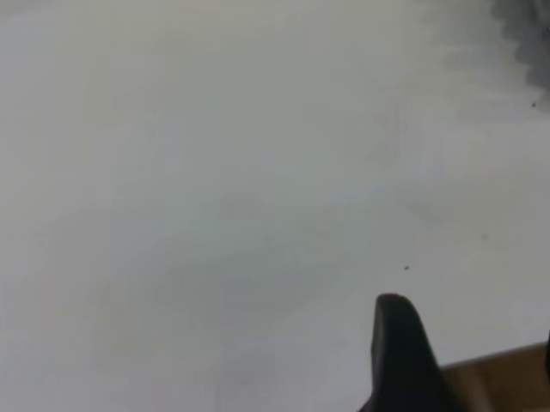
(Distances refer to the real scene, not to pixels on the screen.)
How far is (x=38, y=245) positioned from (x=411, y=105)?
38.2 cm

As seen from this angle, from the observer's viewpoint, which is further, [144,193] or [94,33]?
[94,33]

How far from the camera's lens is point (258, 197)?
1.601ft

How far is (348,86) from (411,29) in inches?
4.58

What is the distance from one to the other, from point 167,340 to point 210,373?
0.045 meters

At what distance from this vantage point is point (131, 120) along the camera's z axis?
0.528m

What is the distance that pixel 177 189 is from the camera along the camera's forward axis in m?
0.490

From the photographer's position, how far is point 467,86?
562 millimetres

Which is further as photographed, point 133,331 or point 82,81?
point 82,81

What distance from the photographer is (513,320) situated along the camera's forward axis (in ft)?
1.424

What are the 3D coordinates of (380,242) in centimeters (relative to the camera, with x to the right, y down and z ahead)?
(8.8, 2.7, 46.7)

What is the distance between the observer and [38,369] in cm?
40.9

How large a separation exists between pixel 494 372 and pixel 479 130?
239 millimetres

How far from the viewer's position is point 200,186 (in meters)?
0.492

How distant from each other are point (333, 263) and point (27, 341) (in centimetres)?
25.4

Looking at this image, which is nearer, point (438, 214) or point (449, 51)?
point (438, 214)

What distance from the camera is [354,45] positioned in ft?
1.934

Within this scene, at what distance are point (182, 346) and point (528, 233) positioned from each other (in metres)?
0.317

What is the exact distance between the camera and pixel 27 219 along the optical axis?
1.542 feet

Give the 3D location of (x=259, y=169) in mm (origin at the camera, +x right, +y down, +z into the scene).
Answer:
(-20, -41, 504)

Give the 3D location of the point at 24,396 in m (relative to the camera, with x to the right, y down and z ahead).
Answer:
(-0.192, 0.139, 0.399)
